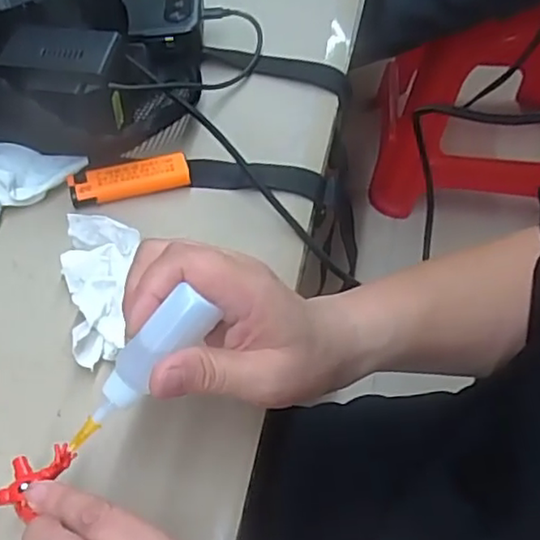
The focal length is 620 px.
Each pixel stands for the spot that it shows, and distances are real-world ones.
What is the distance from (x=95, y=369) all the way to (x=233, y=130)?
20.2 centimetres

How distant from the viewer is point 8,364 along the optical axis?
1.105ft

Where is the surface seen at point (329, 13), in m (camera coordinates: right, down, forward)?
(0.053, -0.244, 0.611)

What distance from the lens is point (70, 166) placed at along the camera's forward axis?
403 millimetres

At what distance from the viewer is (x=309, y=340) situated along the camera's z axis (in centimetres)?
28.1

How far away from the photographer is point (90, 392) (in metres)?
0.322

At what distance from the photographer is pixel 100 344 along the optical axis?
0.332m

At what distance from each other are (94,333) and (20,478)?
0.091m

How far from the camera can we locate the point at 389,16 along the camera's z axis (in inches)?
39.11

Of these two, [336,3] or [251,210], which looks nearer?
[251,210]

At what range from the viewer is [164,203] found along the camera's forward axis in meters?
0.412

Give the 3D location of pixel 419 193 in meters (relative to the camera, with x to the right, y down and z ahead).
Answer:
(0.299, -0.157, 1.345)

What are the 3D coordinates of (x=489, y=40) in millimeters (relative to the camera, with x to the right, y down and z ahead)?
(367, -392, 1141)

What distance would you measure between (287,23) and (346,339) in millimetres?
411

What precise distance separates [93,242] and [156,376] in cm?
15.1

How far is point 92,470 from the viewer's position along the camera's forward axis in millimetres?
291

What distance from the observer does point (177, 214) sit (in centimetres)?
41.3

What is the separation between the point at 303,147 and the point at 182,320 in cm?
22.5

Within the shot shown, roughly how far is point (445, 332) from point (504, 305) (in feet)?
0.126
